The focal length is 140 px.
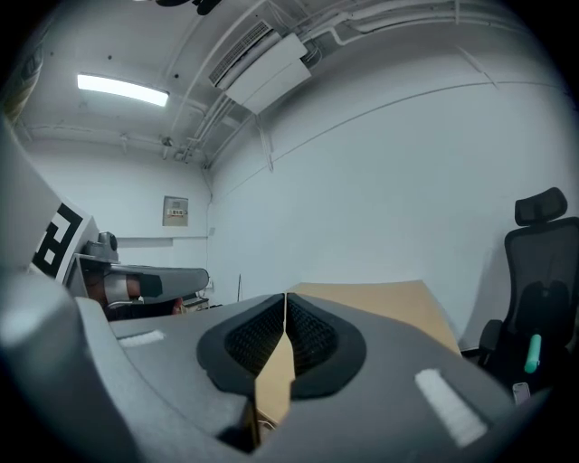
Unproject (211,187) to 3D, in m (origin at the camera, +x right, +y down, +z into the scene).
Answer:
(-1.650, -0.887, 2.665)

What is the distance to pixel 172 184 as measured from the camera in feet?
6.898

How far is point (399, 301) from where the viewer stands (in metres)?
0.556

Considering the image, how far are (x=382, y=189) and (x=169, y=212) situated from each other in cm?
308.2

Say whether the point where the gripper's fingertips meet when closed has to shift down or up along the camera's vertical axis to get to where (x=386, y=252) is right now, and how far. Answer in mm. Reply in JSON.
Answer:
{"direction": "down", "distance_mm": 119}

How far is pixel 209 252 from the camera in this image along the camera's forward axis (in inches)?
101.31

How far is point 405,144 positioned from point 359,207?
625 mm

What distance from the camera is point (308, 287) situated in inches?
43.53

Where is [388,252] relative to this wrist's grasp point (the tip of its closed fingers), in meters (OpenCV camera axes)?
(0.725, 0.118, 0.738)

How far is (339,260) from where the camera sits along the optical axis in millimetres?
1067

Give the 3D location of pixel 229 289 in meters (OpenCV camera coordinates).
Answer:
(-1.001, 1.044, 2.127)

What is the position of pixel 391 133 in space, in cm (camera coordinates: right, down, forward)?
(81.6, -75.5, 80.0)

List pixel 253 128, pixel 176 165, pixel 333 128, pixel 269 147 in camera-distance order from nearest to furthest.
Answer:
pixel 333 128 → pixel 269 147 → pixel 253 128 → pixel 176 165

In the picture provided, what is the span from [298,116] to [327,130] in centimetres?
49.5

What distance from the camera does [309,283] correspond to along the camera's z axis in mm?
1199

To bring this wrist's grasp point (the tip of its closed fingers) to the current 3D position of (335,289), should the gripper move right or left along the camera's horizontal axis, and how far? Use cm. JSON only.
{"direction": "right", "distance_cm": 35.8}

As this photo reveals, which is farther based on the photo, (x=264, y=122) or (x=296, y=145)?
(x=264, y=122)

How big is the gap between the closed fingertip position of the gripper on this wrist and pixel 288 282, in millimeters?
1374

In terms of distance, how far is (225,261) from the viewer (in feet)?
7.162

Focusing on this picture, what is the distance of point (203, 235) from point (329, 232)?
2.441 meters

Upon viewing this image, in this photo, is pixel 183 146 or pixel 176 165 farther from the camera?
pixel 176 165

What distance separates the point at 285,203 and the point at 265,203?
0.309 metres

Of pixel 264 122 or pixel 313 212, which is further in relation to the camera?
pixel 264 122

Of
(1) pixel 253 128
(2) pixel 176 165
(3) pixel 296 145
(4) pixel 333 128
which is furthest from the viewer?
(2) pixel 176 165

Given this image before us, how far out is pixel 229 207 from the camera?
214.1cm

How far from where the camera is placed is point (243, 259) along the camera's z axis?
1860 mm

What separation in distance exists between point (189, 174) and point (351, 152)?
294.8 centimetres
